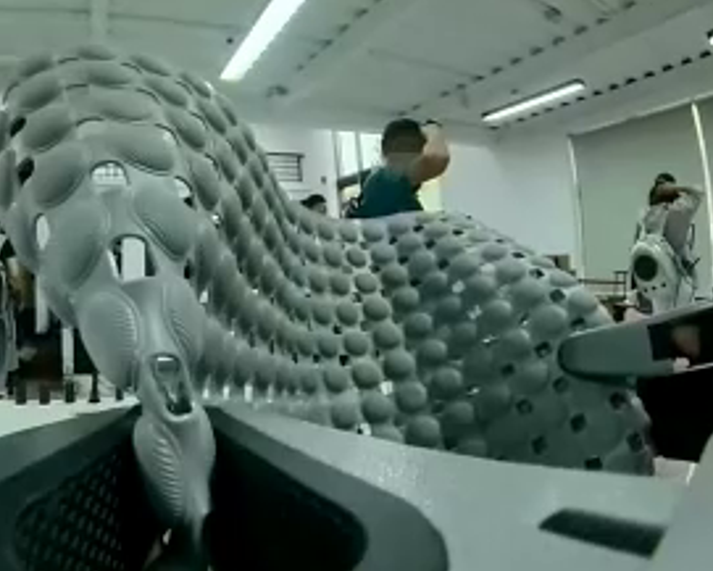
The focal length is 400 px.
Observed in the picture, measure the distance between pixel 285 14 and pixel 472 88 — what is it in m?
2.98

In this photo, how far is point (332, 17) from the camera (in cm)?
262.3

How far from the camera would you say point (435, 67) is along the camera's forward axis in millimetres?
3785

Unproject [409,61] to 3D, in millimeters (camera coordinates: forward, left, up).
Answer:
(3597, -619, 2059)

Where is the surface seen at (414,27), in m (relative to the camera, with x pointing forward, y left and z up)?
(2.967, -0.602, 2.010)

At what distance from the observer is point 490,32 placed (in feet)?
10.39

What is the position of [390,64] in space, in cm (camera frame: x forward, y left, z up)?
(363.6, -44.8, 207.1)

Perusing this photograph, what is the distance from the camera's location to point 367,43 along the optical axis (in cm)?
276.6

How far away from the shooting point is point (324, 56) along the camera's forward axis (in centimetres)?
311.7

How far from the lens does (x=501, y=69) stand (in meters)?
3.94

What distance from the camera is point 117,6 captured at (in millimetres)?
1891

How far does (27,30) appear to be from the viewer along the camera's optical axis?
1787 mm

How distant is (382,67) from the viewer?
3664mm
